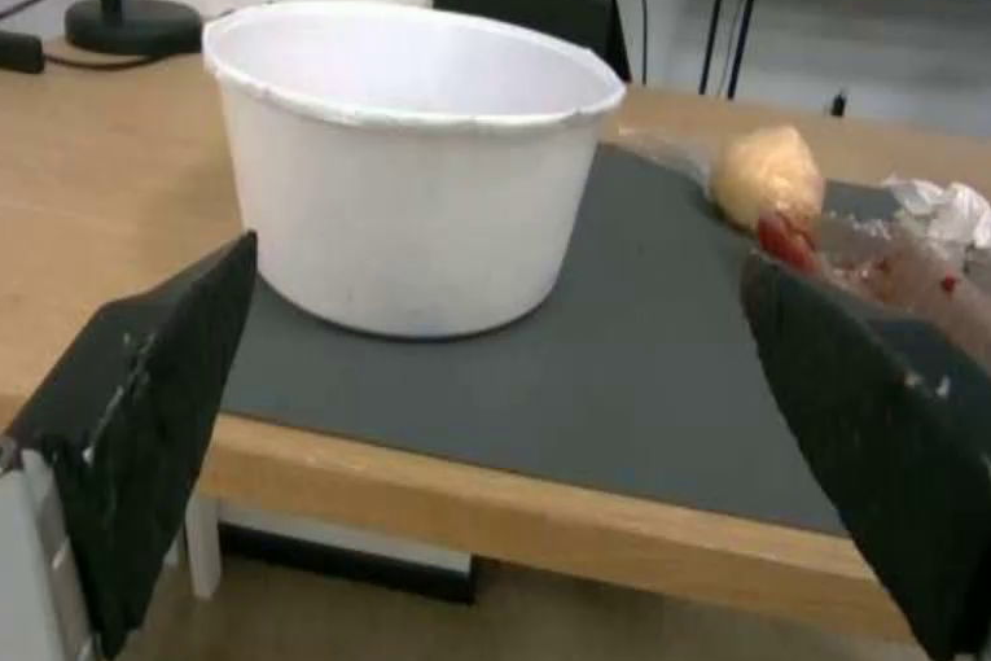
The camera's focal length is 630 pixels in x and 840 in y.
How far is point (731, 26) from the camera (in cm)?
278.0
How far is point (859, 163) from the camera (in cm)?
61.9
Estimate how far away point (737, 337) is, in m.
0.348
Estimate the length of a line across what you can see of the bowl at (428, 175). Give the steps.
True span ≈ 17.8 cm
Edges: (228, 143), (581, 200)
Apparent span = sqrt((581 - 228)^2 + (200 - 143)^2) = 358 px
